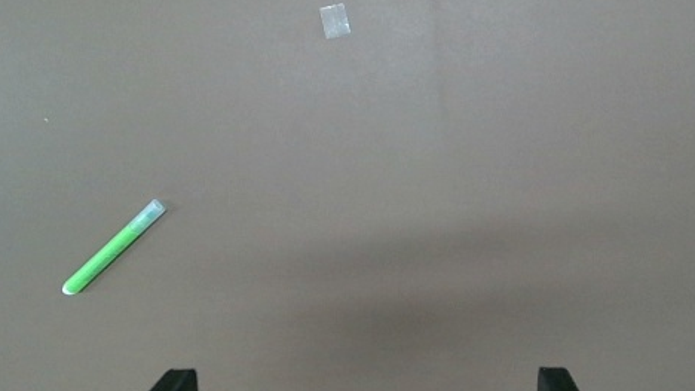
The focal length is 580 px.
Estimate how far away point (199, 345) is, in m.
0.582
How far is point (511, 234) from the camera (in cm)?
56.2
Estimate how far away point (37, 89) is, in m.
0.563
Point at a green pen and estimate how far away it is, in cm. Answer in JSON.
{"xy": [144, 219], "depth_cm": 56.6}
